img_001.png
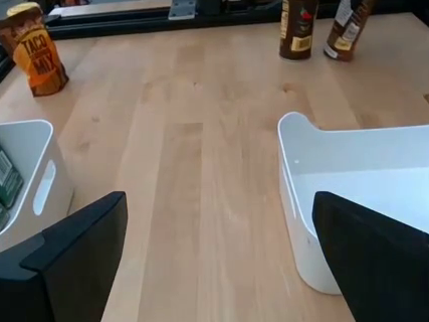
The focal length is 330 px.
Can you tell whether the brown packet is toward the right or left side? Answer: left
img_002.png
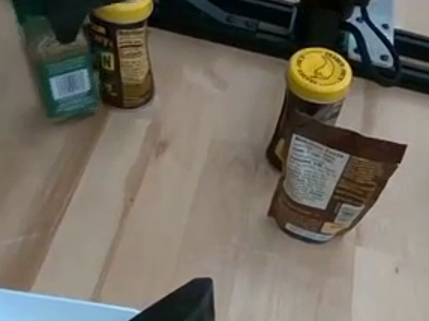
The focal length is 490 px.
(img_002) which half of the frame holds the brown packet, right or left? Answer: right
